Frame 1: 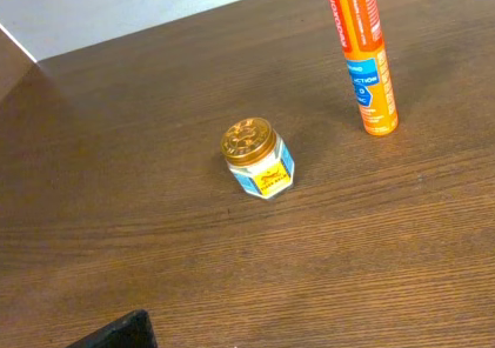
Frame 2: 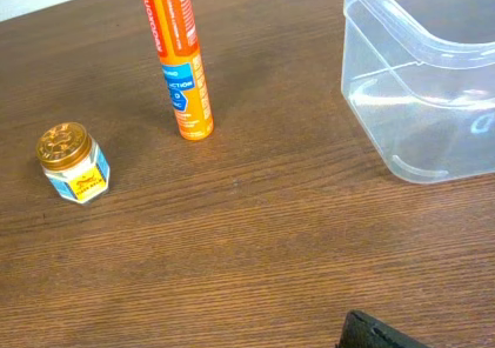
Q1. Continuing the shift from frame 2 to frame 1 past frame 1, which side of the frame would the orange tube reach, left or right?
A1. right

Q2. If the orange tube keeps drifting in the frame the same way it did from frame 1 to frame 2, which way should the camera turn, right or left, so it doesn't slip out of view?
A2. left

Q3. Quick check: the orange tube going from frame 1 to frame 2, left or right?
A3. left

